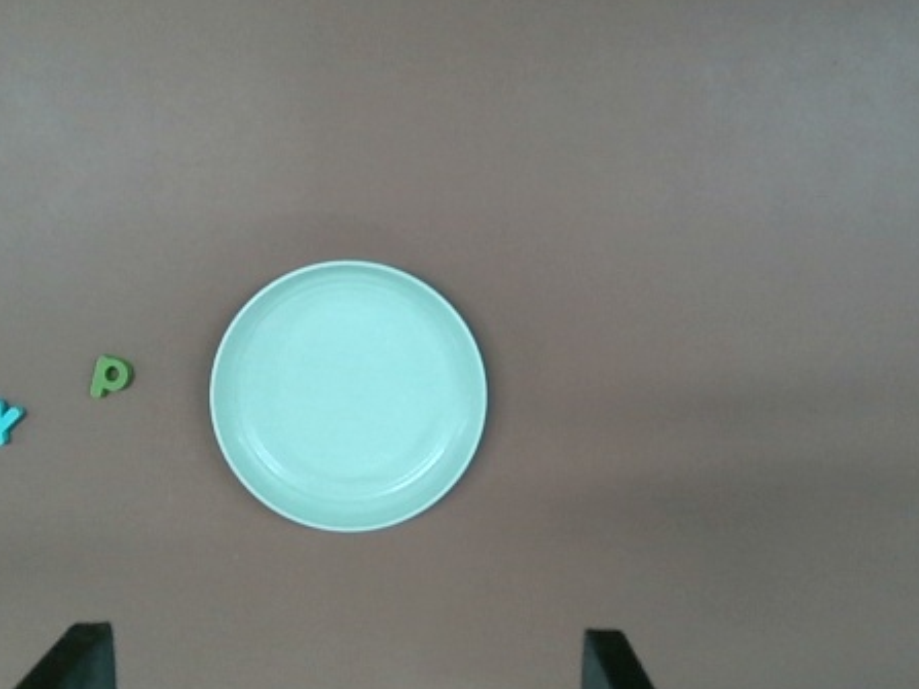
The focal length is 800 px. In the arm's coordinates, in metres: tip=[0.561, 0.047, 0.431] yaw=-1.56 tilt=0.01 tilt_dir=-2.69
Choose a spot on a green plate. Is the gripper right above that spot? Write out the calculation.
Green plate: pixel (350, 373)
Spot straight below the gripper: (384, 363)
Gap right in the image ≈ -0.025 m
Gap up in the image ≈ -0.007 m
Image right, in the arm's axes = (cos(yaw), sin(yaw)) = (cos(-1.56), sin(-1.56)) = (0.011, -1.000)
Image up, in the arm's axes = (-sin(yaw), cos(yaw)) = (1.000, 0.011)
Move = gap right * image right + gap up * image up = -0.025 * (0.011, -1.000) + (-0.007) * (1.000, 0.011) = (-0.007, 0.025) m
Target = tip + move = (0.561, 0.047) + (-0.007, 0.025) = (0.554, 0.072) m
Distance to move = sqrt((-0.007)^2 + 0.025^2) = 0.026 m
Lined up (within 0.02 m)? 0.026 >= 0.02, so no
